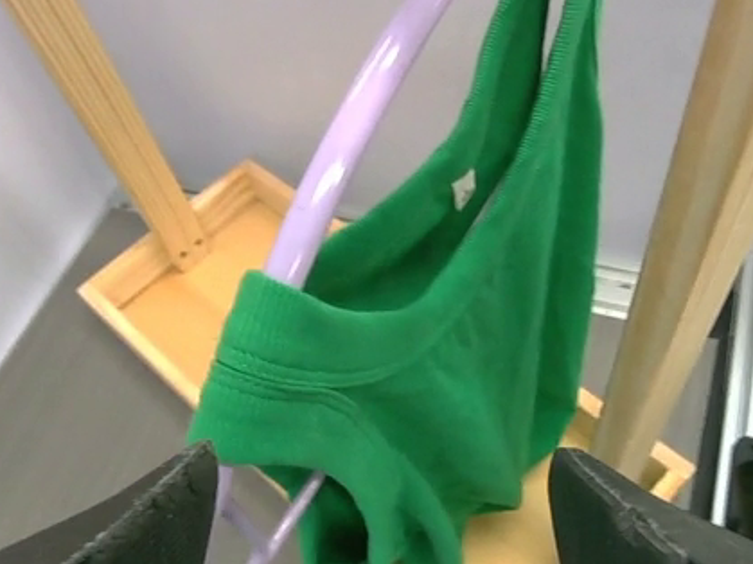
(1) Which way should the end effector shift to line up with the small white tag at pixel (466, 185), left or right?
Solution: Right, no doubt.
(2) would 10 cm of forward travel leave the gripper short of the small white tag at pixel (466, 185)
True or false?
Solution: True.
